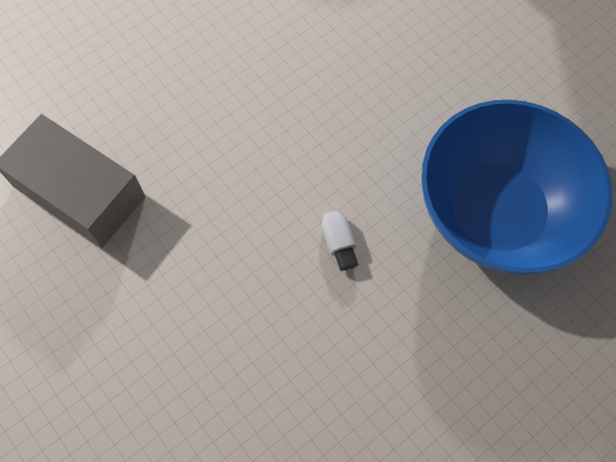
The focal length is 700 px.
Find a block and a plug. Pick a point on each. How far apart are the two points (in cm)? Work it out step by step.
Block: pixel (71, 180), depth ≈ 43.7 cm
Plug: pixel (340, 240), depth ≈ 44.8 cm
Difference across the image ≈ 17.3 cm
Depth difference = 44.8 − 43.7 = 1.1 cm
Distance = √(difference across the image² + depth difference²) = √(17.3² + 1.1²) = 17.3 cm
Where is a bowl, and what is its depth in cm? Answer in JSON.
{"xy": [516, 187], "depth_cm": 47.4}
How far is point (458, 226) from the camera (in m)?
0.460
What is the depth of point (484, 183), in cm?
47.4
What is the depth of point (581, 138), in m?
0.447
